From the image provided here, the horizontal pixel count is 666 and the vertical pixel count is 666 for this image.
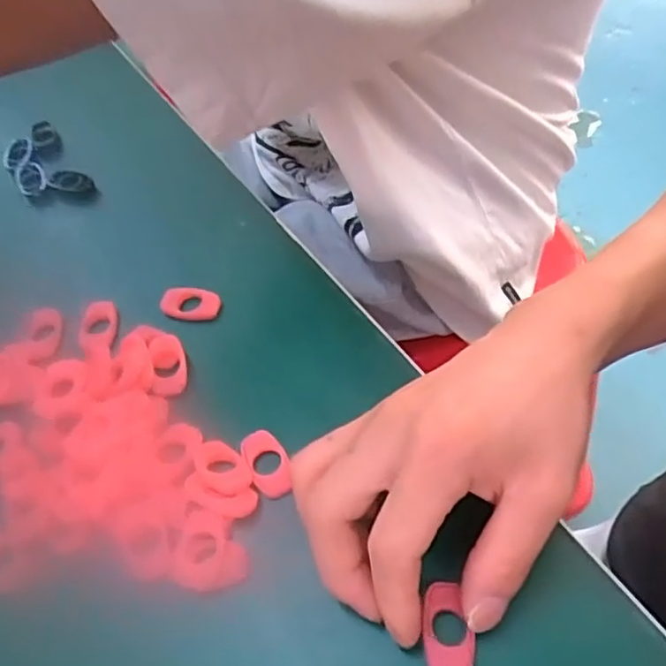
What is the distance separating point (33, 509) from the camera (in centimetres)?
29.4

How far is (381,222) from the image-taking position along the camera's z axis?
16.85 inches

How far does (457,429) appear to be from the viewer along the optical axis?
0.738 feet

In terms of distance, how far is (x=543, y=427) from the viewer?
23.3cm

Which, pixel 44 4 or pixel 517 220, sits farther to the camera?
pixel 517 220

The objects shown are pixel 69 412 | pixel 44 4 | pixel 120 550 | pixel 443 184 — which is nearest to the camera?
pixel 44 4

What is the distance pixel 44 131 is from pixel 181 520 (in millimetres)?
325

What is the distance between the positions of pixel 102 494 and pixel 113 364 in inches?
2.74

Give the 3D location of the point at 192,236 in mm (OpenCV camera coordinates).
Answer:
(-89, -62, 416)

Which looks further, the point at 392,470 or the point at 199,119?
the point at 199,119

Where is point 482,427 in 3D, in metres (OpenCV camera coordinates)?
(0.052, 0.033, 0.227)

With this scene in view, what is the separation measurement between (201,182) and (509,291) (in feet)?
0.857

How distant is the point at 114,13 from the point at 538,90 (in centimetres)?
34.1

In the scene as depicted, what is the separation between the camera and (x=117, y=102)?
417mm

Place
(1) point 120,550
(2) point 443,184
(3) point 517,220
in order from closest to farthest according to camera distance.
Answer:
(1) point 120,550, (2) point 443,184, (3) point 517,220

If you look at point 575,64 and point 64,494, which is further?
point 575,64

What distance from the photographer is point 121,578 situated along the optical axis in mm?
277

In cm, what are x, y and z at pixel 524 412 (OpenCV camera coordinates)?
(6.8, 2.9, 23.3)

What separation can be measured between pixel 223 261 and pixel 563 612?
26.4 centimetres

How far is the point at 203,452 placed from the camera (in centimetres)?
30.1

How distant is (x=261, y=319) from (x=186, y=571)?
140mm

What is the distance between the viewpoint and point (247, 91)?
28.9cm

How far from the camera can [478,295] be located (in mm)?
494
